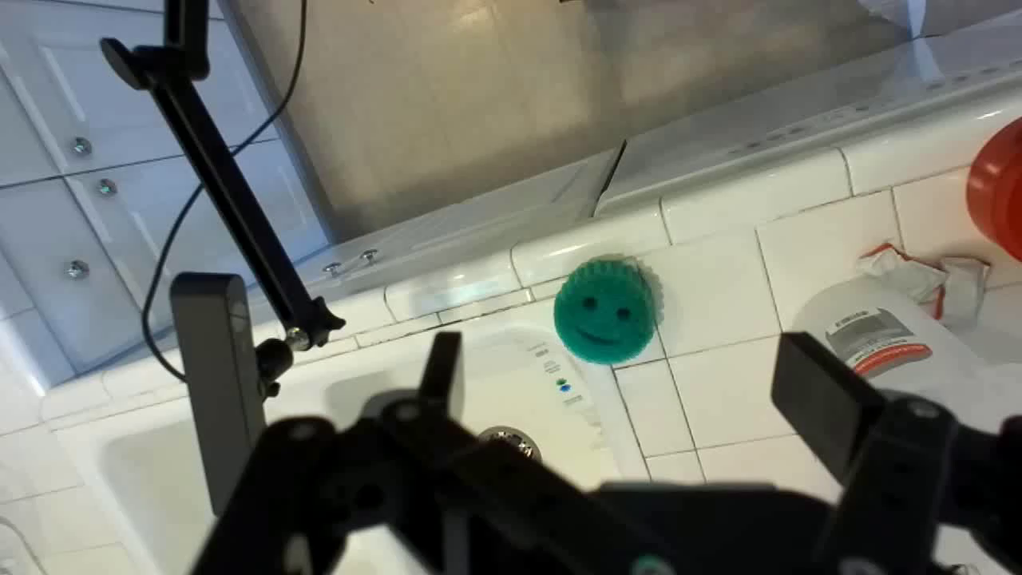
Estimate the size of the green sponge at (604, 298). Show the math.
Real size ≈ 10.0 cm
Endpoints: (604, 260), (604, 363)
Size in the image = 363 − 260 = 103 px
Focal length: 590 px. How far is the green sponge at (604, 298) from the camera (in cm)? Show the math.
Distance = focal length × real size / size in the image = 590 × 10.0 / 103 = 57.3 cm
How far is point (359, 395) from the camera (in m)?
0.827
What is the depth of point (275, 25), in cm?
152.0
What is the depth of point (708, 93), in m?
1.354
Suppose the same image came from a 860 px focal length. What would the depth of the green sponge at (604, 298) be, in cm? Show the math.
Distance = focal length × real size / size in the image = 860 × 10.0 / 103 = 83.5 cm
